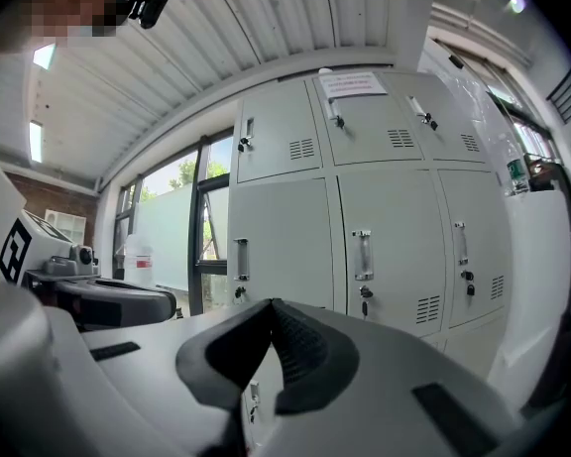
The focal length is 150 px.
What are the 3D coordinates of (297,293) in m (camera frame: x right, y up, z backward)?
(0.030, -0.154, -0.337)

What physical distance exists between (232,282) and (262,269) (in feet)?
0.286

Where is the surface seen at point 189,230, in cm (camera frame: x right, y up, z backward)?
(-94.6, -2.2, -131.7)

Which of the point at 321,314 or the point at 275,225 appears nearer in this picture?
the point at 321,314

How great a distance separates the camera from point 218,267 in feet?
3.997

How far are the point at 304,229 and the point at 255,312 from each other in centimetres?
28.7

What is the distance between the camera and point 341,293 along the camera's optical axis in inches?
12.67

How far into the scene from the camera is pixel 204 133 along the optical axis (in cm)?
144.1

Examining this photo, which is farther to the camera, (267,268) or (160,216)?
(160,216)

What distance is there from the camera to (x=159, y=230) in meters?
1.573

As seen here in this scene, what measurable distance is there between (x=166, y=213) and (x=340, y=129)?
2.057 m

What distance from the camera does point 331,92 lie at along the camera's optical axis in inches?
15.60

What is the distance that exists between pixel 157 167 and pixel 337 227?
108.87 inches

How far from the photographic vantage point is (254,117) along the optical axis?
0.462m

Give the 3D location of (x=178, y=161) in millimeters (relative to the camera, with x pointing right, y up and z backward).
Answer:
(-1454, 933, -1663)

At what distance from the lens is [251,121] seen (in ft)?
1.517

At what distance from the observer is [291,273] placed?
1.139ft

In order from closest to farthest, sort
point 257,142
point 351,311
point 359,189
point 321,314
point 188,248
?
point 321,314
point 351,311
point 359,189
point 257,142
point 188,248

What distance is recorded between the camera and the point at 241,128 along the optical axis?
46.9 centimetres

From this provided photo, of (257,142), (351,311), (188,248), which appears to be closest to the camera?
(351,311)

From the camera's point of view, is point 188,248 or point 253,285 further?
point 188,248

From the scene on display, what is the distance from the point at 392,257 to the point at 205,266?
4.562 ft

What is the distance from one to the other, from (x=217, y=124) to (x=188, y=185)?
774 millimetres
